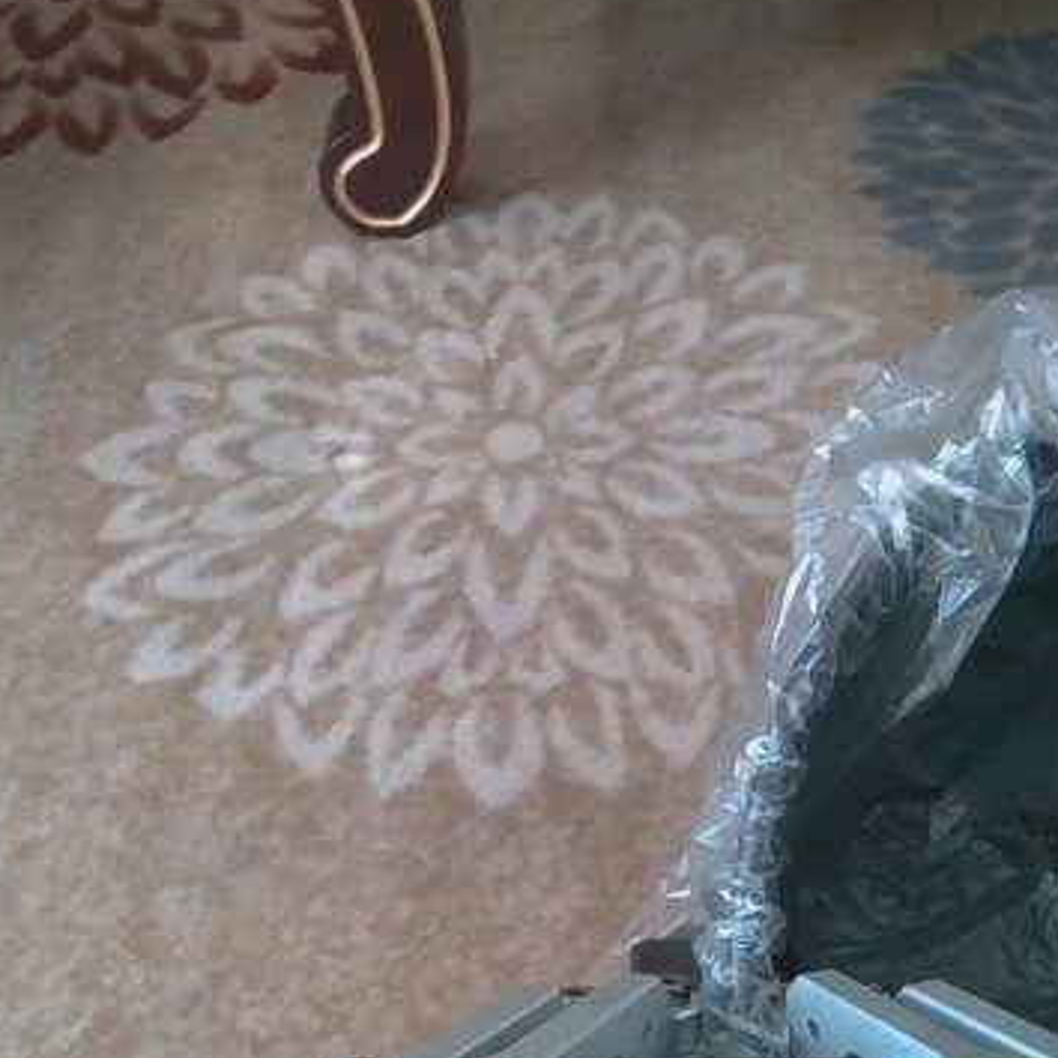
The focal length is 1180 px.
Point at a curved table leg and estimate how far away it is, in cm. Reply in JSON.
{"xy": [393, 147], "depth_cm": 69.8}
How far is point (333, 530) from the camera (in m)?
0.604
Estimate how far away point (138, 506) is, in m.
0.613
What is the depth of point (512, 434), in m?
0.645
